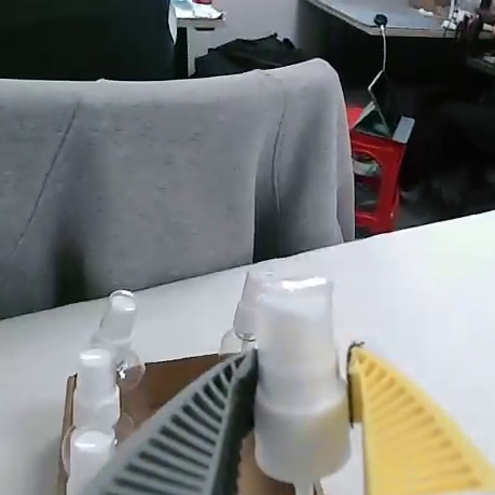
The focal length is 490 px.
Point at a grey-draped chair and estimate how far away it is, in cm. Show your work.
Location: (150, 162)
Edges: (151, 82), (161, 282)
Size in pixels = √((161 − 151)² + (282 − 82)²) = 200 px
True size ≈ 21.7 cm
Depth = focal length × true size / size in pixels = 490 × 21.7 / 200 = 53.2 cm
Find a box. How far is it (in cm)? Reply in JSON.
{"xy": [172, 377], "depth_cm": 38.9}
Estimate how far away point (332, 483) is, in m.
0.384
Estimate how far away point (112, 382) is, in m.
0.264
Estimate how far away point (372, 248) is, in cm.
63.0
